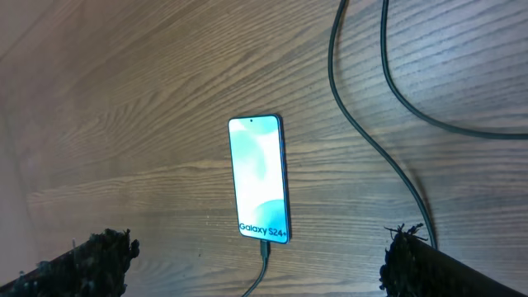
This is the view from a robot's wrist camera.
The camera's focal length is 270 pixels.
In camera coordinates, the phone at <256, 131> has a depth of 0.33 metres.
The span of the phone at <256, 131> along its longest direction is 0.16 metres.
